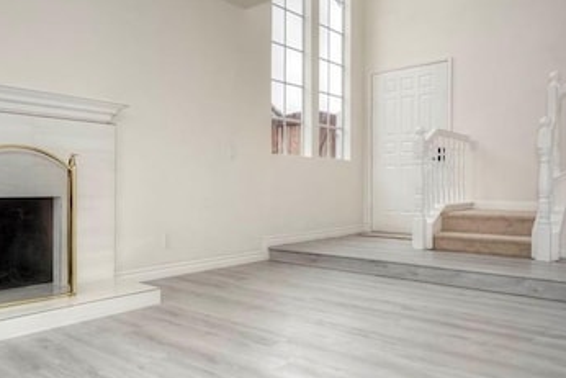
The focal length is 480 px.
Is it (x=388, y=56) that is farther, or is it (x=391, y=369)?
(x=388, y=56)

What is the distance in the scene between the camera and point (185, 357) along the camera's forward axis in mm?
2312

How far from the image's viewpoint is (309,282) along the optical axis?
4.29m

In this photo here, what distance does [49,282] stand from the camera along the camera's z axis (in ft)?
10.2

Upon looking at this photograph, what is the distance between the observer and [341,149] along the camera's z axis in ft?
22.6

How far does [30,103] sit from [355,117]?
4.84 metres

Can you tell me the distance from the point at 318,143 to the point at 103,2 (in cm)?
333

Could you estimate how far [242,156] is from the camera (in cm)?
517

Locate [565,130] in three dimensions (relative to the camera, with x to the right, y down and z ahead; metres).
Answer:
(2.92, -0.62, 5.68)

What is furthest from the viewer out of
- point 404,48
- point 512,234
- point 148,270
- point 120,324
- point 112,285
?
point 404,48

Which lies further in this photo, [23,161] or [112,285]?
[112,285]

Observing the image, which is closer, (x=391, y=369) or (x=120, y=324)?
(x=391, y=369)

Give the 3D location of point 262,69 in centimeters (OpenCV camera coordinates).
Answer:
(-26, -133, 542)

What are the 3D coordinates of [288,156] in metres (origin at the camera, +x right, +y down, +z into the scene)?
(0.03, -0.39, 5.82)

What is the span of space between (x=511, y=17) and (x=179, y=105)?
4.22m

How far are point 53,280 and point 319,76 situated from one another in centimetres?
442

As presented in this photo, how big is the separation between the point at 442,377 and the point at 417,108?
509 cm

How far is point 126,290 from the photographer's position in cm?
327

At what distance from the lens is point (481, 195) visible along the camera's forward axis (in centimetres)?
637

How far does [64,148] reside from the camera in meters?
3.29

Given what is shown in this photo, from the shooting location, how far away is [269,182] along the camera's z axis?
5519 mm

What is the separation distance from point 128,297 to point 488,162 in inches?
190

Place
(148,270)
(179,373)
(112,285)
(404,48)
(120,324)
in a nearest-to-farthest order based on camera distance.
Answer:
1. (179,373)
2. (120,324)
3. (112,285)
4. (148,270)
5. (404,48)
